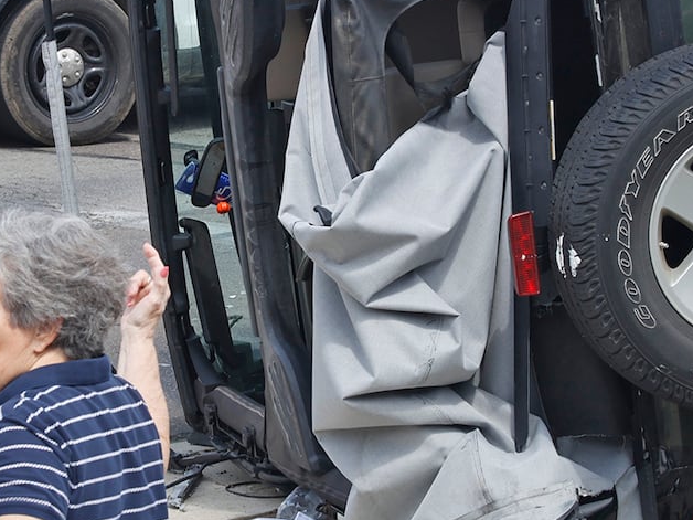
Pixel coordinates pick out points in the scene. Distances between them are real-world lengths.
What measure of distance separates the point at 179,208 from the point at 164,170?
245 millimetres

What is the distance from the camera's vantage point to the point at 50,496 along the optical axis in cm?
357

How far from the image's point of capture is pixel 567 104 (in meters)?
5.25

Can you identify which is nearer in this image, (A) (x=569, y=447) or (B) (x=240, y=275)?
(A) (x=569, y=447)

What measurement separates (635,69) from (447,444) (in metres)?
0.97

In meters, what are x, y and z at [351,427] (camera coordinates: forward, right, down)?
(5.17, 0.01, 0.40)

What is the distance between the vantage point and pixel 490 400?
514 cm

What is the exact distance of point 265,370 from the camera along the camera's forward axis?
5700 millimetres

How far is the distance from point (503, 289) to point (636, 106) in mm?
533

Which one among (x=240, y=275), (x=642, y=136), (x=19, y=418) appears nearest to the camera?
(x=19, y=418)

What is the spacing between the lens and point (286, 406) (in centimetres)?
549

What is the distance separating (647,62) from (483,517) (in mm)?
1111

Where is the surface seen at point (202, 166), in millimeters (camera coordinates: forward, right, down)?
(6141, -410, -268)

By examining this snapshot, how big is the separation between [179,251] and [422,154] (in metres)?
1.39

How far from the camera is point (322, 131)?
5150 millimetres

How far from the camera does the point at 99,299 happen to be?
3800 mm

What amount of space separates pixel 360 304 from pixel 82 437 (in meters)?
1.52

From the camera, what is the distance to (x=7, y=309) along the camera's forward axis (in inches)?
147

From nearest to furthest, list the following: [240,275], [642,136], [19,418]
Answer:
[19,418] < [642,136] < [240,275]

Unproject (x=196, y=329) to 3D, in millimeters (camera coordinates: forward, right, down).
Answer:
(6445, -447, 208)

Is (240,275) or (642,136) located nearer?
(642,136)

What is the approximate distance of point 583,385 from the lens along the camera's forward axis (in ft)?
17.1
